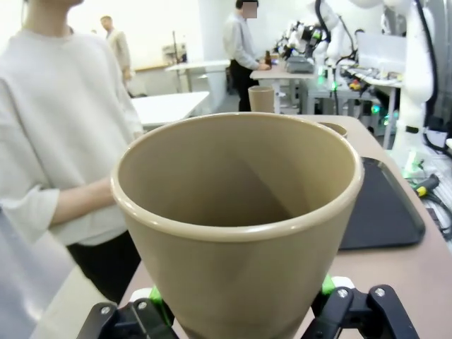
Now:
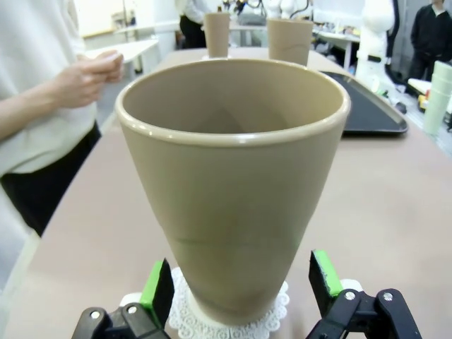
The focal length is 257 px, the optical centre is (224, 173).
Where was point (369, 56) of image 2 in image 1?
[407, 127]
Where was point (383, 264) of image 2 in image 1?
out of view
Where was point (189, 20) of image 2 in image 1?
[239, 64]
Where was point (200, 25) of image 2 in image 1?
[250, 70]
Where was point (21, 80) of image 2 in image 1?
[85, 170]
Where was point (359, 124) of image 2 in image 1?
[380, 231]
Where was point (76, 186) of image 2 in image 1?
[142, 282]
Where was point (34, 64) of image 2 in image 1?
[97, 155]
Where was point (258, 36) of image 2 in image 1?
[305, 83]
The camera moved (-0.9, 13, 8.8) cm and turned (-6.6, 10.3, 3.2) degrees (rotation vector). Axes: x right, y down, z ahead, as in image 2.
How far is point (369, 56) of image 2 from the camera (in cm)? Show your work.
In image 1: (407, 127)
Lens distortion: too large to triangulate
Depth ≈ 77.5 cm
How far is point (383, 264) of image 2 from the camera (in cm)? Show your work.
In image 1: out of view, so can't triangulate
Depth ≈ 19.0 cm
